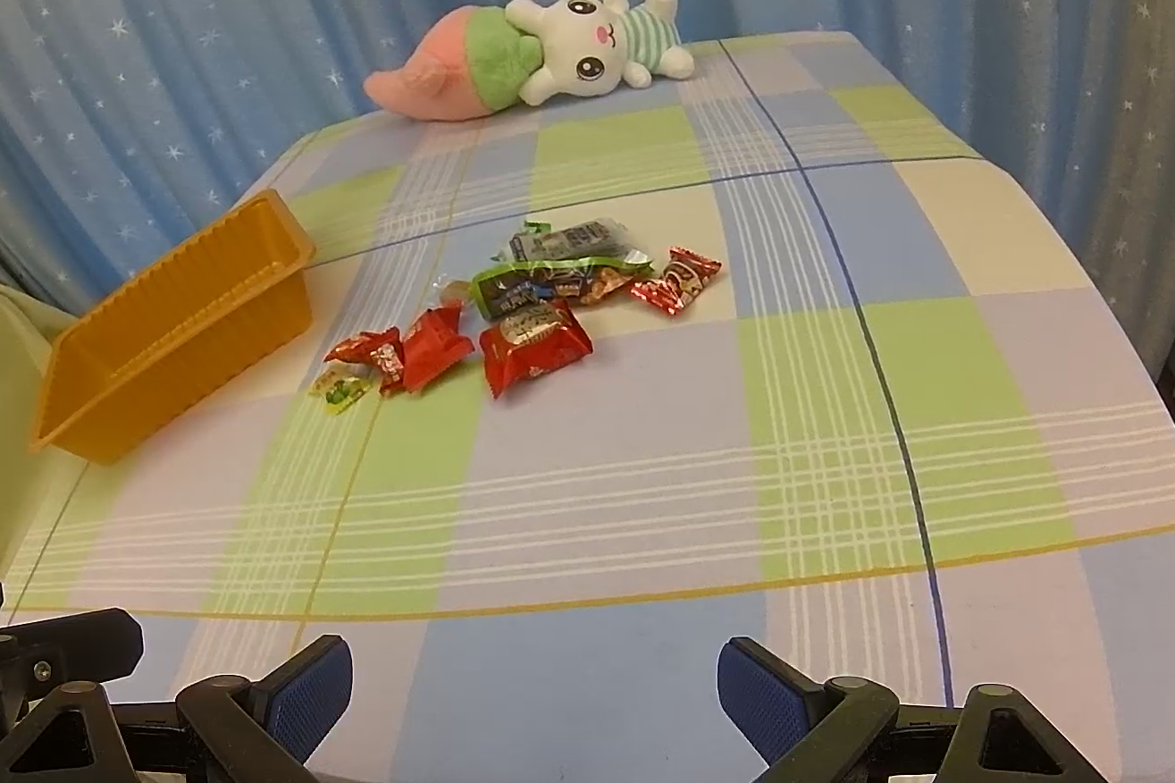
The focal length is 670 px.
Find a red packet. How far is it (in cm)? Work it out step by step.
Location: (534, 341)
Edge pixels: (485, 363), (576, 322)
Apparent size = sqrt((576 - 485)**2 + (363 - 322)**2) = 100 px
Physical size ~ 5.7 cm
Depth = focal length * physical size / apparent size = 670 * 5.7 / 100 = 38.2 cm
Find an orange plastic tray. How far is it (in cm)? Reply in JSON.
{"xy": [137, 390], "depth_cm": 43.3}
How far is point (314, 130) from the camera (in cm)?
92.5
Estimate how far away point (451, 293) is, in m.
0.45
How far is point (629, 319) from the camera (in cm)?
39.1
